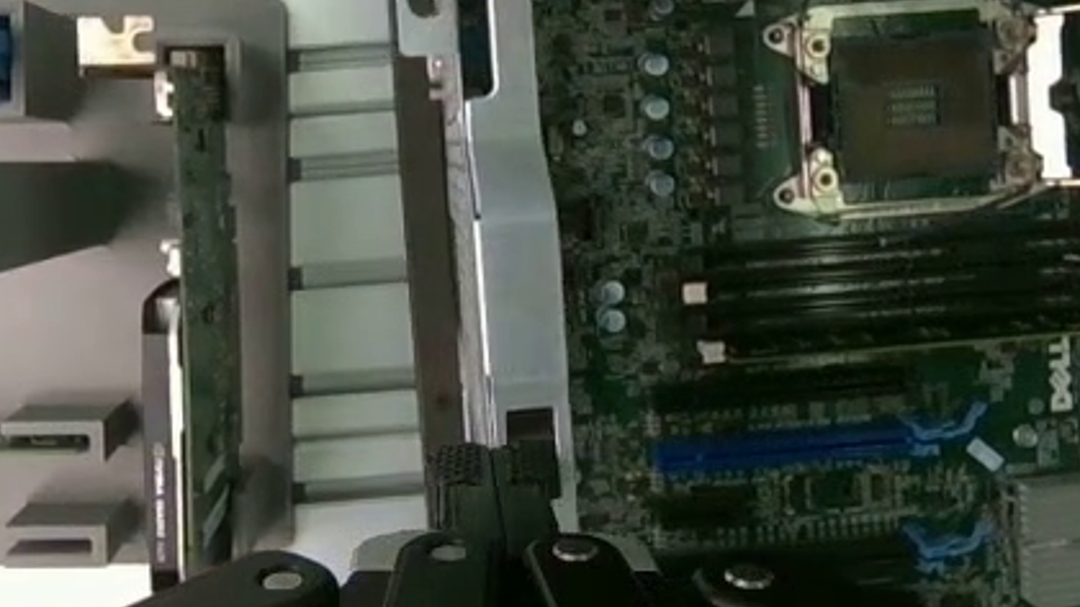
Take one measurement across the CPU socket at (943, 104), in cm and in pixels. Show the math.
True size ≈ 8.1 cm
Endpoints: (799, 112), (1028, 100)
Apparent size = √((1028 − 799)² + (112 − 100)²) = 229 px
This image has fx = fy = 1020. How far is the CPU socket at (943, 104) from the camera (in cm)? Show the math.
Distance from the camera = focal length × true size / apparent size = 1020 × 8.1 / 229 = 36.1 cm
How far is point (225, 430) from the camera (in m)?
0.330
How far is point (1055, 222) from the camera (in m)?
0.355
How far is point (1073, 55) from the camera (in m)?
0.357
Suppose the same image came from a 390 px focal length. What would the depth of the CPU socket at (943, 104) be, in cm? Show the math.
Distance from the camera = focal length × true size / apparent size = 390 × 8.1 / 229 = 13.8 cm
